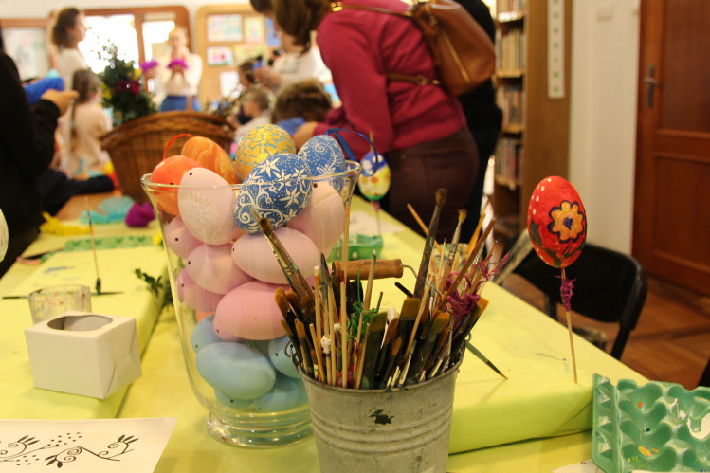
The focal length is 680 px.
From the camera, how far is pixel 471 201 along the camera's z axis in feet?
7.93

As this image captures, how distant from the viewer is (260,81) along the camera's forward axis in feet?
11.0

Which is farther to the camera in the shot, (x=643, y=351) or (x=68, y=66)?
(x=68, y=66)

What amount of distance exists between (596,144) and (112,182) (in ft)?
9.42

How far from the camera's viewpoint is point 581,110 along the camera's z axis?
4297 mm

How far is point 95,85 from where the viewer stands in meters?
3.59

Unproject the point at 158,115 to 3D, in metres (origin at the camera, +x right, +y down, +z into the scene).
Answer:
(-0.60, -0.37, 2.07)

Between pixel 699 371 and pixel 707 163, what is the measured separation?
1.22 meters

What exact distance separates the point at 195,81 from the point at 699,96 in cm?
417

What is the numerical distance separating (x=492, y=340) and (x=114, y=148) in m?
1.58

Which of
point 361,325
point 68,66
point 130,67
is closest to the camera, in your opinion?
point 361,325

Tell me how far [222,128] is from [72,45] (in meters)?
2.23

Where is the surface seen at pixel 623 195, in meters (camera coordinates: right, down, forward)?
(1.57, -0.24, 4.00)

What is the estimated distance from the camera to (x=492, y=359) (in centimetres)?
94

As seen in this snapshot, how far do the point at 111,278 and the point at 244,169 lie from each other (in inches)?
25.5

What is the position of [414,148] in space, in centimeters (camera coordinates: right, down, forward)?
(18, -26, 205)

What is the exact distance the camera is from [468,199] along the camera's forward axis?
7.66 feet

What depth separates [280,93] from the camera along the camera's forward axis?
2.84 metres

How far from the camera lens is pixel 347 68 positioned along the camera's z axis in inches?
75.5

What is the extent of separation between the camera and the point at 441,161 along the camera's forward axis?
2064mm

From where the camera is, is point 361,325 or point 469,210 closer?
point 361,325

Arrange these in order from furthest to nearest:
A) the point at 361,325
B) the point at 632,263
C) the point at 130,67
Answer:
the point at 130,67 → the point at 632,263 → the point at 361,325

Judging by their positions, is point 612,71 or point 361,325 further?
point 612,71
